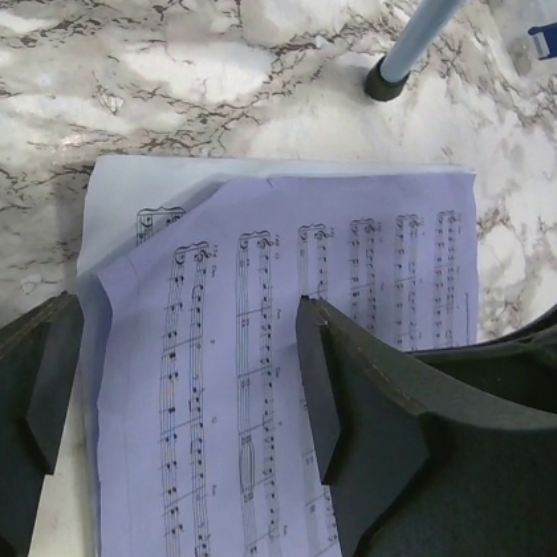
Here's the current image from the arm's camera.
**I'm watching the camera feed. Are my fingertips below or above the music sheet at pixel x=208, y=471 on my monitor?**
Above

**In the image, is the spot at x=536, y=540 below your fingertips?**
Yep

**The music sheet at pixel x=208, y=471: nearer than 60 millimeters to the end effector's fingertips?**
Nope

